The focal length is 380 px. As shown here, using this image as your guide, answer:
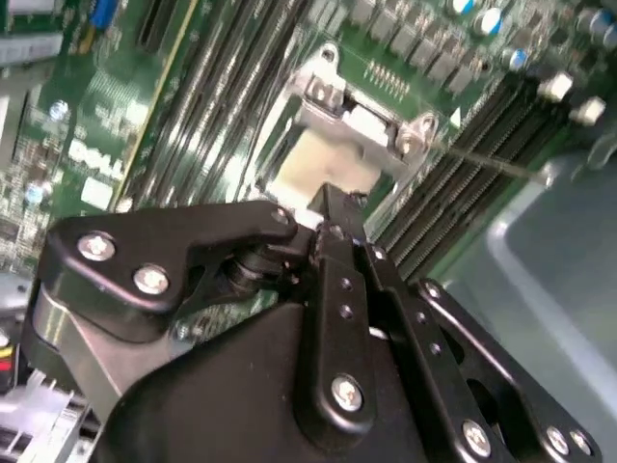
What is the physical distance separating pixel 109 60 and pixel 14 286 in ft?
0.544

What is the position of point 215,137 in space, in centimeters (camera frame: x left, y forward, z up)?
(4.3, 17.8, 4.3)

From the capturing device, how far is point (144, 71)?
0.542 ft

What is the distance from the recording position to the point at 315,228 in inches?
5.14

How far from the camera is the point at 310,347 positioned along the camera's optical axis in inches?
2.78

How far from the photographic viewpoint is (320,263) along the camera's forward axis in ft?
0.323

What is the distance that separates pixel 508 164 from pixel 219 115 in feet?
0.462

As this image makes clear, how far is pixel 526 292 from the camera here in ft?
0.549

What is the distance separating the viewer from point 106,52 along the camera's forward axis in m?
0.161

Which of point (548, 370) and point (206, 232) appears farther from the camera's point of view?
point (548, 370)

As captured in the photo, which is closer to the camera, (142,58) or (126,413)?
(126,413)

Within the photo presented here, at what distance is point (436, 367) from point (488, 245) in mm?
142

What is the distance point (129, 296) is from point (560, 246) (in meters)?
0.174

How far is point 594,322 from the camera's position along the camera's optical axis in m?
0.138

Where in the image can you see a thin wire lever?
[493, 162]

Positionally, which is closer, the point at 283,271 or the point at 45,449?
the point at 283,271

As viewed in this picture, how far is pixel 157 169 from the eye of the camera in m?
0.183

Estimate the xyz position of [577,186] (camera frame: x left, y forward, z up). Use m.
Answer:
(-0.123, 0.172, 0.019)
